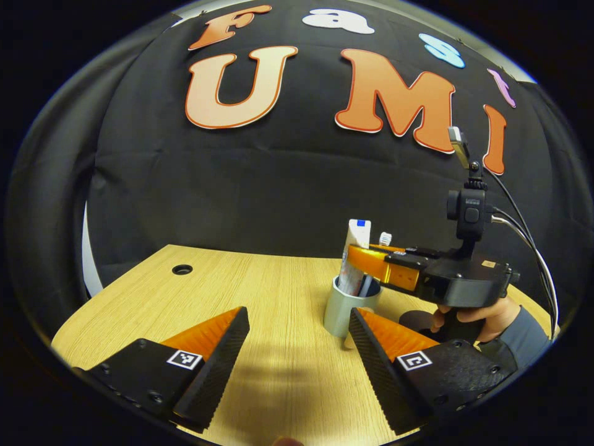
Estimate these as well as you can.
The spot at pixel column 330, row 205: less than 200 mm from camera? Write 1 for yes and 0 for no.
0
How much distance separates the camera from the spot at pixel column 215, row 223?
548 mm
From the spot at pixel column 215, row 195, how far is the spot at pixel column 263, row 179?
147 mm
I want to know how far the spot at pixel column 405, row 227 is from the camera.
537 mm
Tell me if the spot at pixel column 185, row 210 is beyond 820 mm from the camera. Write 1 for yes and 0 for no.
0
How much distance separates the camera from the spot at pixel column 263, row 179?
498 mm
Where along the depth axis is the spot at pixel column 215, row 195, counting from the camera?
517 mm
Depth of the spot at pixel column 265, row 202 from the viewer?
521 mm
